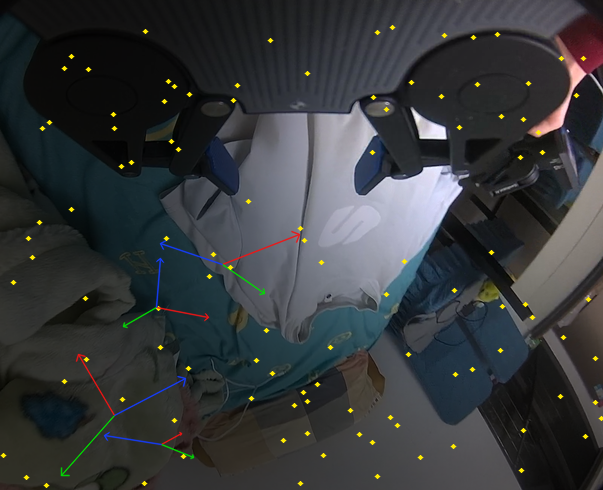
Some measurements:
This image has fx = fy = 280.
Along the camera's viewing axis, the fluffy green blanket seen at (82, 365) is fifteen centimetres out.
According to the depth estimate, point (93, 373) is sixteen centimetres from the camera.
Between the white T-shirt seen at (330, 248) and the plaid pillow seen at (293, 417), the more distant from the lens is the plaid pillow.
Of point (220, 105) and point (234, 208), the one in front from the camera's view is point (220, 105).
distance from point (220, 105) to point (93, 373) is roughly twenty-one centimetres
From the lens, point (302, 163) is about twenty-five centimetres away.
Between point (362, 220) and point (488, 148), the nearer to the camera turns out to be point (488, 148).
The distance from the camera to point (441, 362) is one hundred eighteen centimetres.
